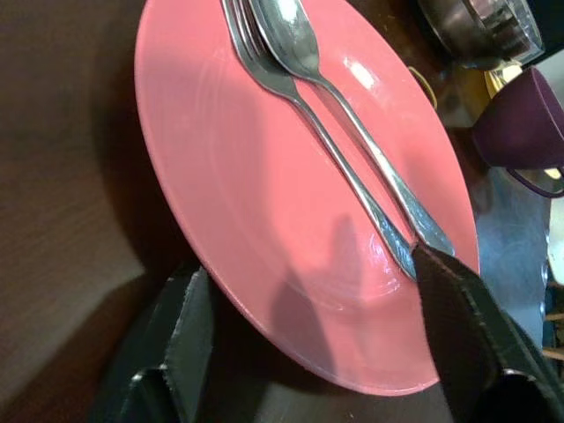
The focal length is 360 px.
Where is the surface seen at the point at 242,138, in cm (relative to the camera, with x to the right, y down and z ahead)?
(-1.4, -2.6, 12.9)

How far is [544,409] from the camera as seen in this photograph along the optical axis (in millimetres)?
61

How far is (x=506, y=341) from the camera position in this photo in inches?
2.67

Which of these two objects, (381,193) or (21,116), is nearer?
(21,116)

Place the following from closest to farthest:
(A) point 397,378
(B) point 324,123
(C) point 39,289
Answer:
1. (C) point 39,289
2. (A) point 397,378
3. (B) point 324,123

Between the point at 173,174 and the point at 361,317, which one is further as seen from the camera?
the point at 361,317

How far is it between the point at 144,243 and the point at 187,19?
0.243ft

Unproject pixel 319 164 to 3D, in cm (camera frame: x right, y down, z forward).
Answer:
(1.6, -2.1, 15.6)

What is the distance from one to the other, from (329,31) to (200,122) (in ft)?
0.391

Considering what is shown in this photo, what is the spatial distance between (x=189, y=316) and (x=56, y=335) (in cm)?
3.1

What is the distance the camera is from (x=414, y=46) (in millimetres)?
330

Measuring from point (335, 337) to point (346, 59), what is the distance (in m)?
0.156

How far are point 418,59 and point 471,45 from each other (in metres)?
0.068

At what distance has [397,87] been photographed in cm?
21.8

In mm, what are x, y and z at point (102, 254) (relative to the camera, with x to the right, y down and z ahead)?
(-46, 11, 92)

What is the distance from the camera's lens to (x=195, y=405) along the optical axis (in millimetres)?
74

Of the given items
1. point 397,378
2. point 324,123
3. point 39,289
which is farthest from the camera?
point 324,123

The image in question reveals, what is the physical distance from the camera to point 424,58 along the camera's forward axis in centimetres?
33.6

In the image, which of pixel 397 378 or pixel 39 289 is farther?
pixel 397 378

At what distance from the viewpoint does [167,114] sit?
0.311 ft

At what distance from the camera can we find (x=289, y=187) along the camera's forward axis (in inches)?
5.42

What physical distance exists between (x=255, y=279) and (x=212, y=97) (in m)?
0.066

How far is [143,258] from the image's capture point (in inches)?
3.76
